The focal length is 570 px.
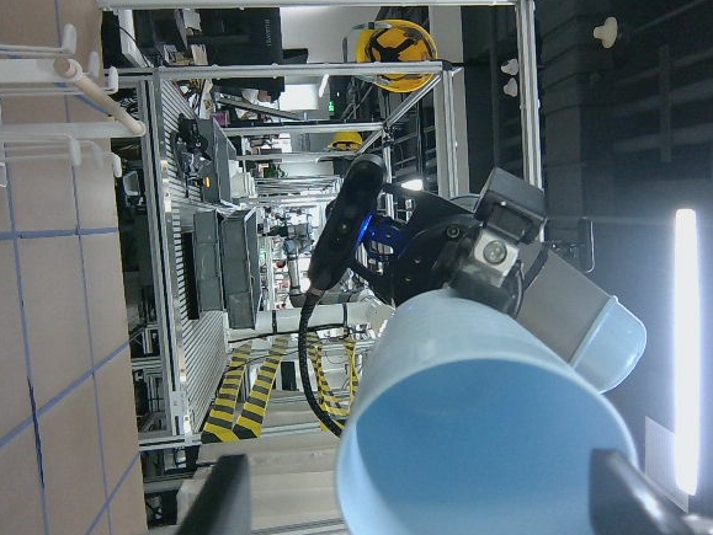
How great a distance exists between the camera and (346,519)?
169mm

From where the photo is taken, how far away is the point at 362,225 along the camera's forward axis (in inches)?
13.55

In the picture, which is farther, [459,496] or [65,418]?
[65,418]

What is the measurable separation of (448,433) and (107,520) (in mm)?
988

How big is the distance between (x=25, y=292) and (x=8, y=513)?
26.8cm

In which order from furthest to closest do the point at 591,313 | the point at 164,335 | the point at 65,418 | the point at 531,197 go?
the point at 164,335 → the point at 65,418 → the point at 591,313 → the point at 531,197

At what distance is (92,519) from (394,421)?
91.5 centimetres

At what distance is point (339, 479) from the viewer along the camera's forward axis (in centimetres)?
16.9

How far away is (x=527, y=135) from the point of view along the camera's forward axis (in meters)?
1.335

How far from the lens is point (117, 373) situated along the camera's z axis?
3.712ft

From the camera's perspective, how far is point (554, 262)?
1.411 feet

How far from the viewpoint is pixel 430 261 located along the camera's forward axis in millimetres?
318

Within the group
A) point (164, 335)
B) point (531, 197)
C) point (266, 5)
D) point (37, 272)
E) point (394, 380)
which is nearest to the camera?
point (394, 380)

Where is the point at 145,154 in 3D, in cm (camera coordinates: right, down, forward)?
(-60.9, -32.8, 166.8)

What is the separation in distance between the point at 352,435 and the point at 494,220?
113 mm

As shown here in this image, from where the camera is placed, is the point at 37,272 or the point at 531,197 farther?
the point at 37,272

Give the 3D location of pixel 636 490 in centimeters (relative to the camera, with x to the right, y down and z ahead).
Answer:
(6.0, 4.8, 12.1)

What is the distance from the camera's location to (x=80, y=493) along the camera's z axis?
2.951ft

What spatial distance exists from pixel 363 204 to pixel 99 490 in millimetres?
877

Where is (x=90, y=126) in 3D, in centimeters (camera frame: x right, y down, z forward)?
(-31.7, -16.9, 68.8)

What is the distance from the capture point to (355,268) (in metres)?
0.358

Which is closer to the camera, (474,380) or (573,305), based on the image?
(474,380)

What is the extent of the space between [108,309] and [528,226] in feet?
3.363
